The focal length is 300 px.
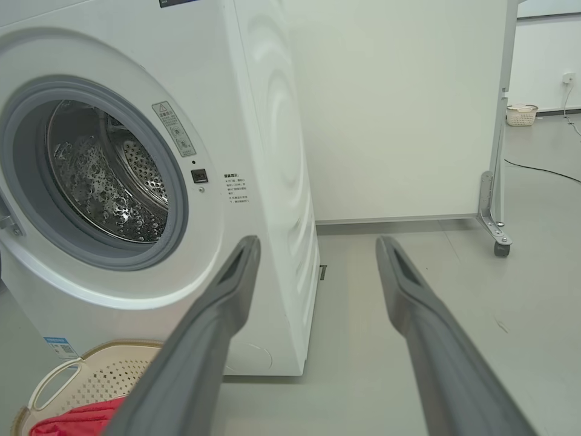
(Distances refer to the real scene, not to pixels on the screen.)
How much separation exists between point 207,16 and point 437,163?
0.809 m

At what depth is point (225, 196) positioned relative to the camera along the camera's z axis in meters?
0.432

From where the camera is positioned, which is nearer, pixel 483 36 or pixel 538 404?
pixel 538 404

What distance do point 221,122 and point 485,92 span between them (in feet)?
2.658

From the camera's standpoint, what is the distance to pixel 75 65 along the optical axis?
0.403 m

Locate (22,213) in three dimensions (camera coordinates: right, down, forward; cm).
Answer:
(-46.6, -0.8, 52.3)

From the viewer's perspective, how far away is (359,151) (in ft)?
3.118

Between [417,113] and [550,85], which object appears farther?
[550,85]

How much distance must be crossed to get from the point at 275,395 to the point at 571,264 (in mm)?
903

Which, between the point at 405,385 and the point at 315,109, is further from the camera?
the point at 315,109

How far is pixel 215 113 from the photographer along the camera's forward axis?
1.274 ft

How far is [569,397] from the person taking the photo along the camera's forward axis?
1.547ft

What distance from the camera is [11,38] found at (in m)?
0.388

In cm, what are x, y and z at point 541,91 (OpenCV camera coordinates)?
(219.3, -111.2, 251.0)

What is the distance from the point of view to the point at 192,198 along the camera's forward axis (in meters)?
0.462

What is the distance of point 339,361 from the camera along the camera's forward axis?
631mm

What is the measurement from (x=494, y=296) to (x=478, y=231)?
37.1 centimetres
